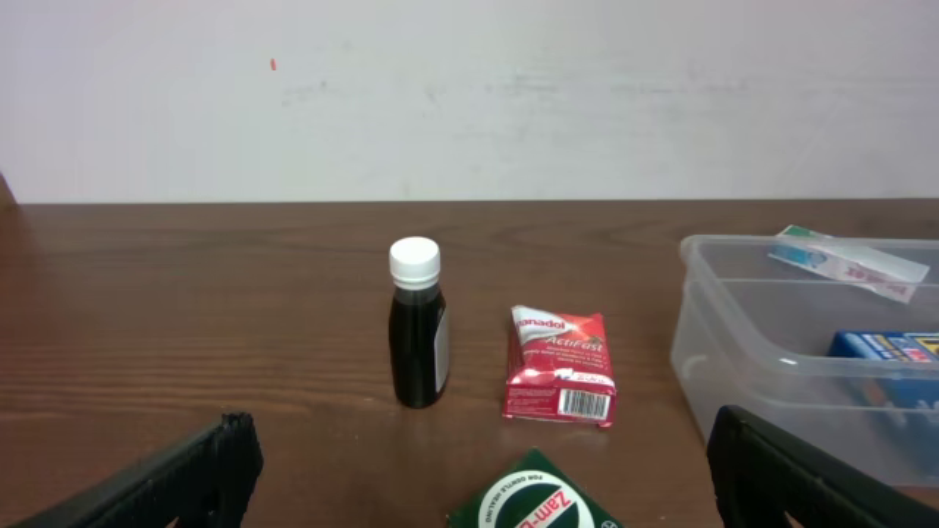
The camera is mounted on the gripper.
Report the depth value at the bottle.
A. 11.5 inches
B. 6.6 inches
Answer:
A. 11.5 inches
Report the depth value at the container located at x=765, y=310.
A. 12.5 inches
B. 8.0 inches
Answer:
A. 12.5 inches
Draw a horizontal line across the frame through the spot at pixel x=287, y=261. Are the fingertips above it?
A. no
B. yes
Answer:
A. no
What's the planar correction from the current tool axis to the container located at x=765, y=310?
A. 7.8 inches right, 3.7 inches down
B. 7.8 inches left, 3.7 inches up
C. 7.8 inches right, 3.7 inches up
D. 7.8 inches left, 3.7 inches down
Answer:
A. 7.8 inches right, 3.7 inches down
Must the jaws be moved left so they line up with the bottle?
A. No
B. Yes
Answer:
B. Yes
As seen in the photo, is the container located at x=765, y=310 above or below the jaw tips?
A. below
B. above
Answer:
B. above
